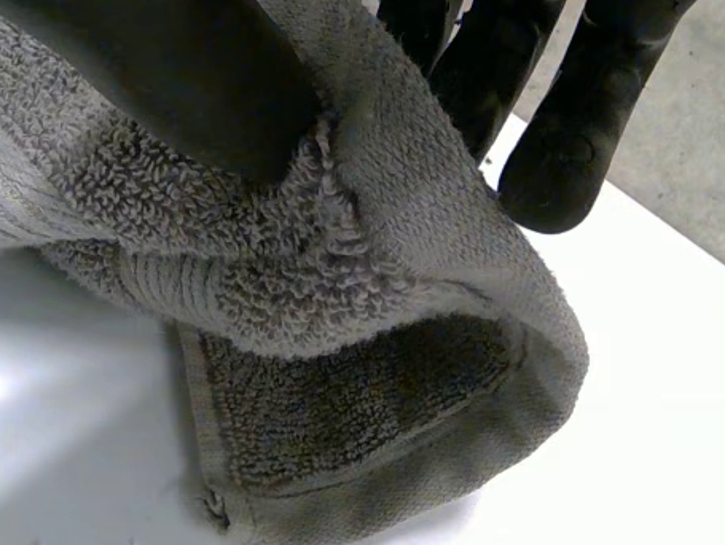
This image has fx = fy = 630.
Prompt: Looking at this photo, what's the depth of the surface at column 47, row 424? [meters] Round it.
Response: 0.15

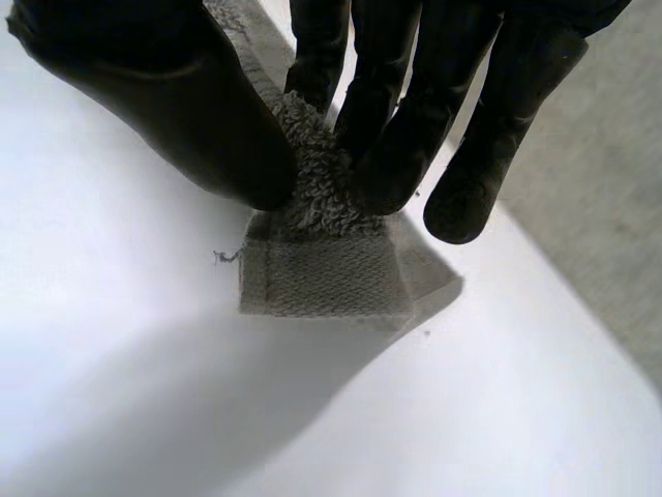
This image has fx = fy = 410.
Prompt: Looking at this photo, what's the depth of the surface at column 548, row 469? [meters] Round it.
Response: 0.36

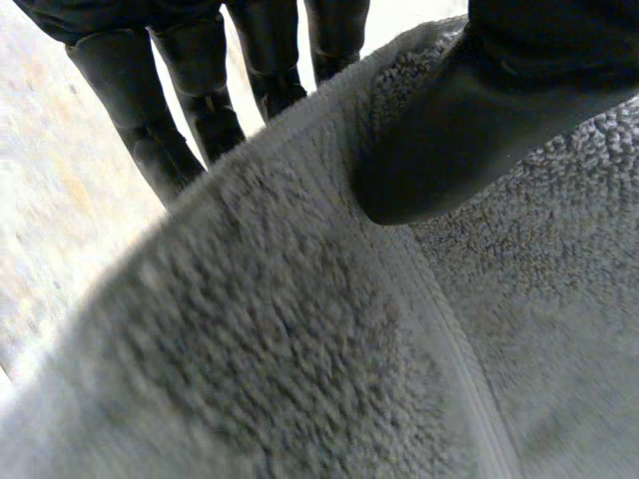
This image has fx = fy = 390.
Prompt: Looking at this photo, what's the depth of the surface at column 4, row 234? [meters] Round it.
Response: 0.62

